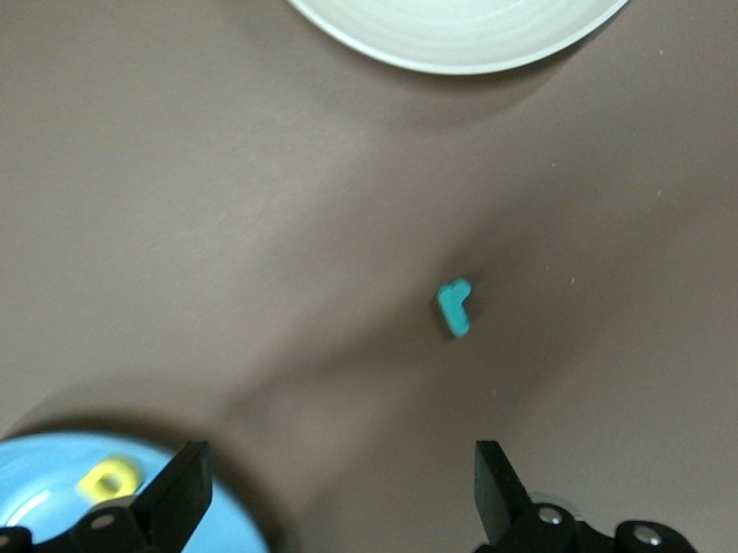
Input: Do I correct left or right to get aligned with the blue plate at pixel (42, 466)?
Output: The blue plate at pixel (42, 466)? left.
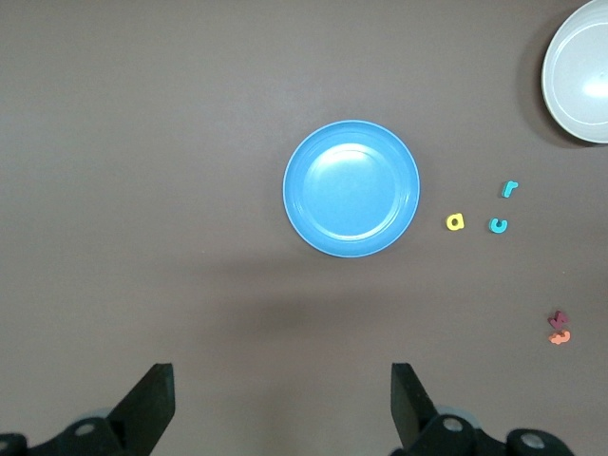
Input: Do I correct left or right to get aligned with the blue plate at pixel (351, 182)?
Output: The blue plate at pixel (351, 182)? right.
